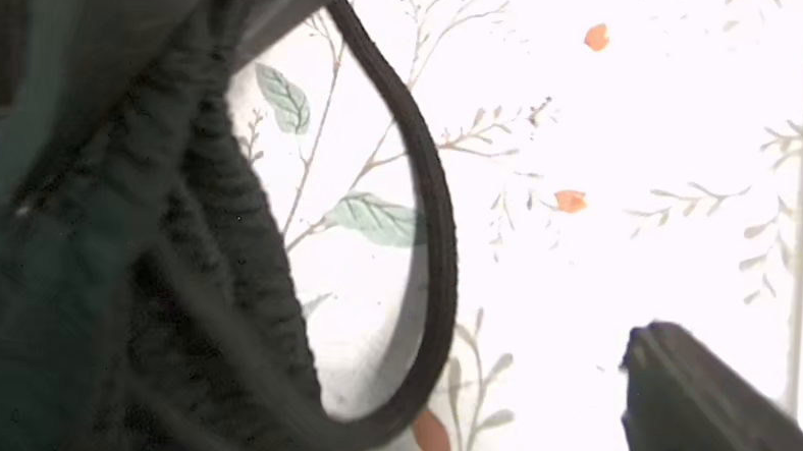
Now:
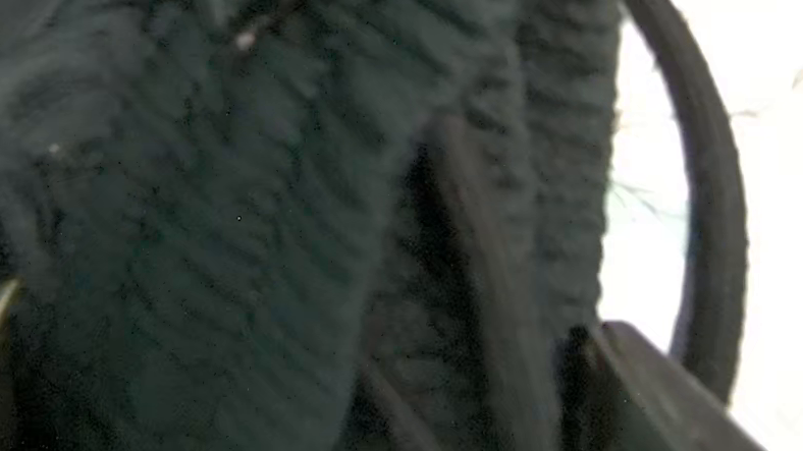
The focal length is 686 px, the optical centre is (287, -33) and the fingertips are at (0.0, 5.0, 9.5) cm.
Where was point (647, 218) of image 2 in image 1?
[389, 224]
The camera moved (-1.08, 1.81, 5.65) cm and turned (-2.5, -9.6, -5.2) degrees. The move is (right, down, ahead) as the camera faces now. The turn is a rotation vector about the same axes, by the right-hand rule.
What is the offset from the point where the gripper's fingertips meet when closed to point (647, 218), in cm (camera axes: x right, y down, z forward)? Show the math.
In image 1: (389, 224)
Lens distortion: small
Without the rotation = (389, 224) rotated by (2.5, 9.6, 5.2) degrees = (484, 213)
Disparity in x = 484 - 647 = -163 px
Pixels from centre = 484 - 287 = 197 px
Depth = (focal length * move right - pixels from centre * move ahead) / disparity = (686 * (-1.08) - 197 * 5.65) / (-163) = (-740.88 - 1113.05) / (-163) = -1853.93 / (-163) = 11.4 cm
Right of the camera ~ 6.0 cm
Down from the camera ~ 3.9 cm
Offset = (right, down, depth) - fingertips = (6.0, 3.9, 11.4) - (0.0, 5.0, 9.5) = (6.0, -1.1, 1.9) cm
Would closing now pinch that exact spot? no
